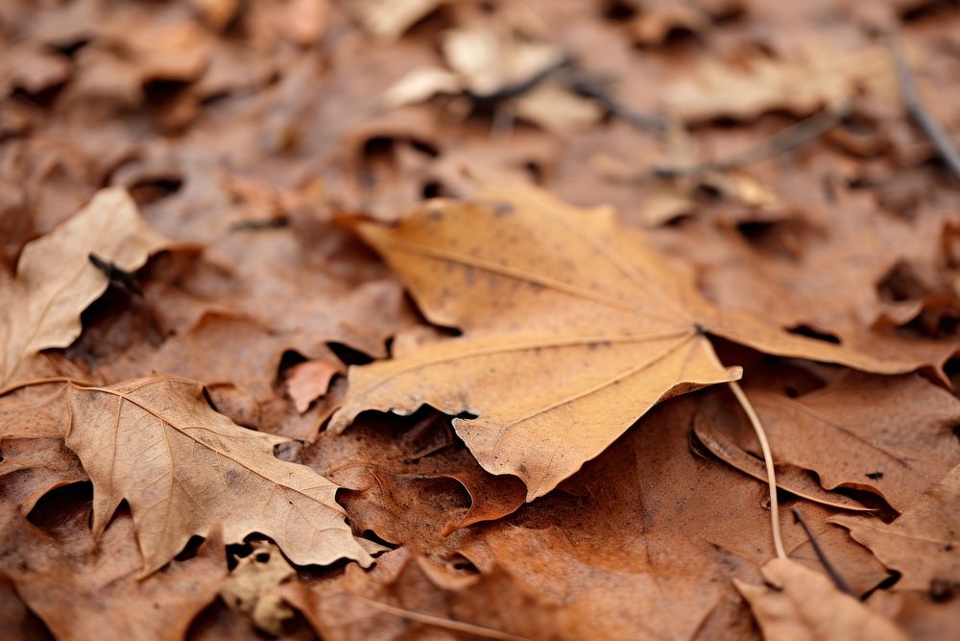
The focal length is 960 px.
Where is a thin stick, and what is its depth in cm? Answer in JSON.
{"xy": [765, 145], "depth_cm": 30.1}
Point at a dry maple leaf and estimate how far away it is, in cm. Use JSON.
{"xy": [552, 331], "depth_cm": 20.9}
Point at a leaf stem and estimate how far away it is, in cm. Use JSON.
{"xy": [767, 461], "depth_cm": 19.2}
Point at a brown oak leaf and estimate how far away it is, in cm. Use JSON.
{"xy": [199, 475], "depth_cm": 17.9}
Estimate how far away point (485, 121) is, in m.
0.31
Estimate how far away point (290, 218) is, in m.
0.25
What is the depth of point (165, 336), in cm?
21.5
